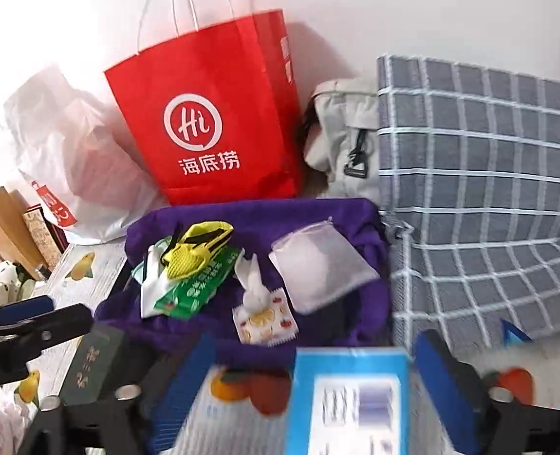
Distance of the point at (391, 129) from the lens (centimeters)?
Roughly 27.6 cm from the viewpoint.

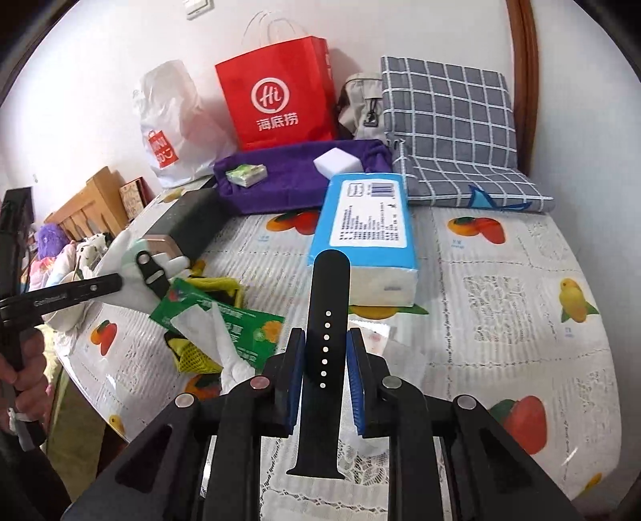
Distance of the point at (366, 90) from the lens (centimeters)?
Roughly 39.6 cm from the viewpoint.

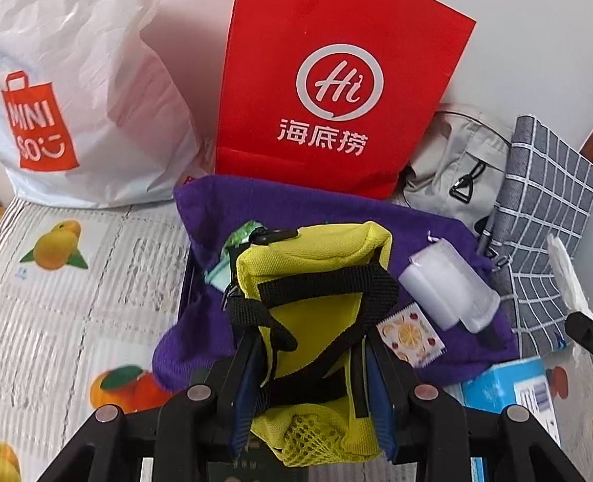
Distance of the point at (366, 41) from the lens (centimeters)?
Roughly 24.4 cm from the viewpoint.

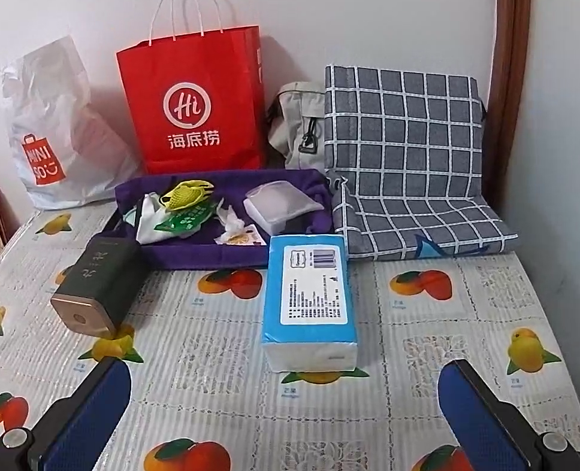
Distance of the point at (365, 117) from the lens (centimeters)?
Roughly 54.3 cm from the viewpoint.

